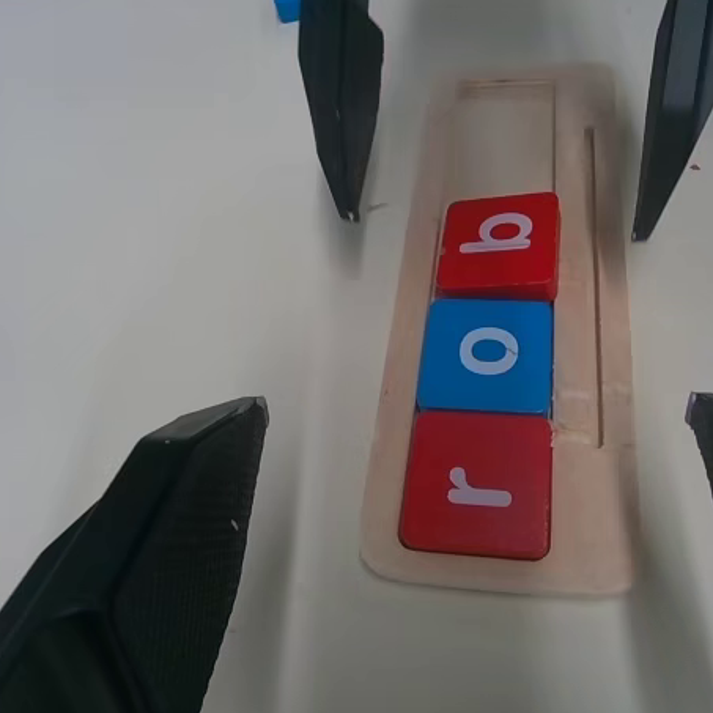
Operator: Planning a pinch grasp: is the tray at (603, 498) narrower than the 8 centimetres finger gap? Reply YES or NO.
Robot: YES.
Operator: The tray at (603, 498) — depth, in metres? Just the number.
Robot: 0.120
